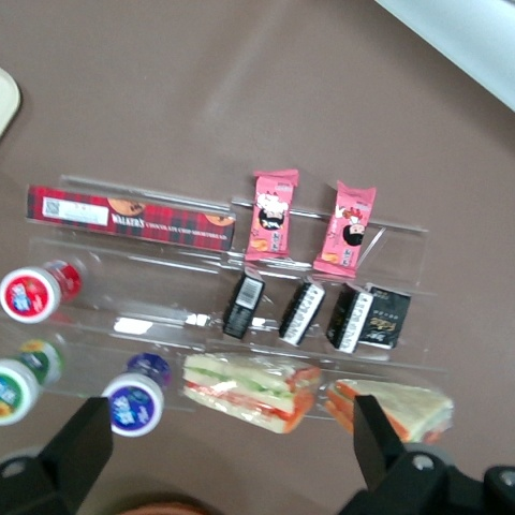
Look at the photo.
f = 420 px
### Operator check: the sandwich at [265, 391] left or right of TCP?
right

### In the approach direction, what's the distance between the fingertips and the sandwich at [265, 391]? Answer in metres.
0.211 metres

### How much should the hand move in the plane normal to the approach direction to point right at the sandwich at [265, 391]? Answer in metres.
right: 0.012 metres / down: 0.096 metres

